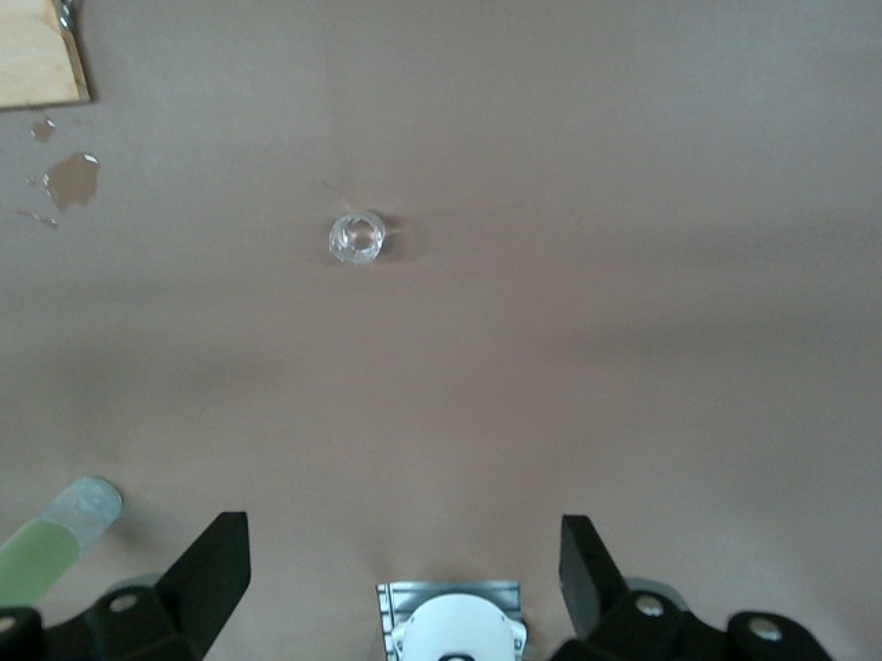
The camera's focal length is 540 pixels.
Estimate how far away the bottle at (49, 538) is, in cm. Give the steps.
Real size ~ 6.9 cm
Endpoints: (31, 520), (74, 563)
Size in the image = sqrt((74 - 31)**2 + (563 - 520)**2) = 61 px
Depth = focal length * real size / size in the image = 540 * 6.9 / 61 = 61.1 cm
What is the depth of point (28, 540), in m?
0.585
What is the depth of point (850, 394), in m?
0.616
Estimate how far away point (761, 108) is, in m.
0.514
